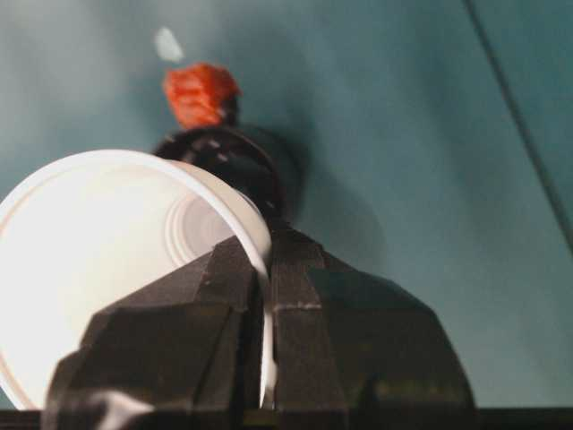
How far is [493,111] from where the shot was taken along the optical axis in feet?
0.965

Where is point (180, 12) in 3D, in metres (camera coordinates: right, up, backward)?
(-0.065, 0.127, -0.309)

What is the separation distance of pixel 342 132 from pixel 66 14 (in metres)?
0.173

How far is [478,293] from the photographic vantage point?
31.6 centimetres

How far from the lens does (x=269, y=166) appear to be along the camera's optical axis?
0.261 meters

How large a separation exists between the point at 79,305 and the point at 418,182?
21.1 centimetres

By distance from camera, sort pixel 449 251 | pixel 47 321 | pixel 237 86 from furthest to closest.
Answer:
pixel 449 251 > pixel 237 86 > pixel 47 321

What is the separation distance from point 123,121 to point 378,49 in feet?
0.499

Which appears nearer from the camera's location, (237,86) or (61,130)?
(237,86)

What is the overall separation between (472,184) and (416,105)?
0.172 ft

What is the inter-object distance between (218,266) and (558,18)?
264 millimetres

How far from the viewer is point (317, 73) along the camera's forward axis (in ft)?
0.997

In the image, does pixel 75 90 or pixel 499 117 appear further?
pixel 75 90

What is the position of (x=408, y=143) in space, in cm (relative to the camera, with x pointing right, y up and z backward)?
(6.0, 5.3, -30.5)

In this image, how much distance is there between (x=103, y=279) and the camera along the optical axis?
0.490ft

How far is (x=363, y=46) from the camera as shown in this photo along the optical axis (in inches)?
11.69

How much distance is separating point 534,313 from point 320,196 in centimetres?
13.7

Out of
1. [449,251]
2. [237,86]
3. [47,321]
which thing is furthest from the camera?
[449,251]

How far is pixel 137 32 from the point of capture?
315 millimetres

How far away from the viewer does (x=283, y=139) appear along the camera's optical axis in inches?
12.40

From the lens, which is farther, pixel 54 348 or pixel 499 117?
pixel 499 117

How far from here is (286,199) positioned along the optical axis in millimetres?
270

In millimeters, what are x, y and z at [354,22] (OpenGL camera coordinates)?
(30, 116, -295)
